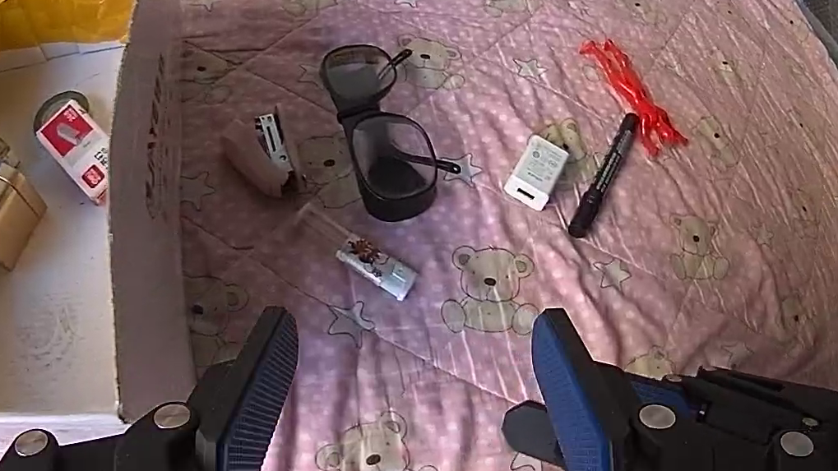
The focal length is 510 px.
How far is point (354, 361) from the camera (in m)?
0.267
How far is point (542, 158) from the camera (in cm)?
34.0
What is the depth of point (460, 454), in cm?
24.8
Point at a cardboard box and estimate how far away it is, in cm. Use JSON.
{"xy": [151, 155], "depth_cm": 22.8}
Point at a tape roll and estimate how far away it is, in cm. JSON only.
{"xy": [45, 110], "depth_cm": 30.0}
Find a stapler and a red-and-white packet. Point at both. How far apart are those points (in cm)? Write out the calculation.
Stapler: pixel (266, 159), depth ~ 30.2 cm
Red-and-white packet: pixel (73, 147), depth ~ 27.7 cm
Offset in the image plane ~ 13.2 cm
Depth offset = 30.2 - 27.7 = 2.5 cm
Straight-line distance = sqrt(offset in the image plane**2 + depth offset**2) = sqrt(13.2**2 + 2.5**2) = 13.4 cm
